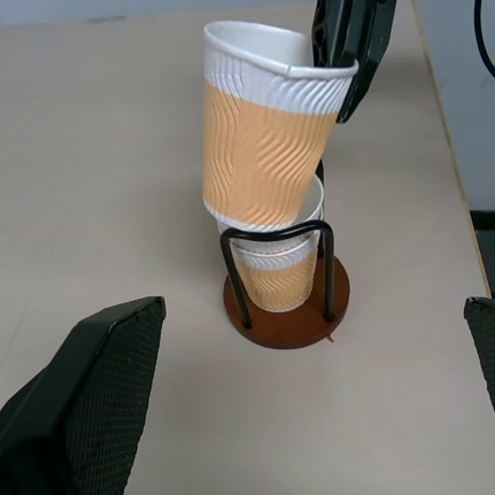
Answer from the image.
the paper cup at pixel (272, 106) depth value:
20 centimetres.
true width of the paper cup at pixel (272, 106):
6 centimetres.
